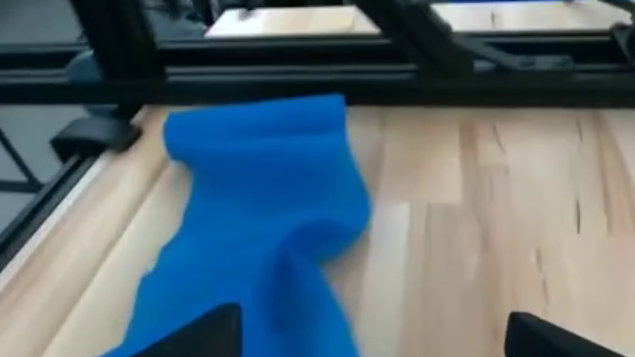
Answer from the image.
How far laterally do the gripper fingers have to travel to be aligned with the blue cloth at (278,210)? left 3.8 cm
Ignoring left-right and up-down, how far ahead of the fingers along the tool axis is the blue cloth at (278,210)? approximately 12.3 cm
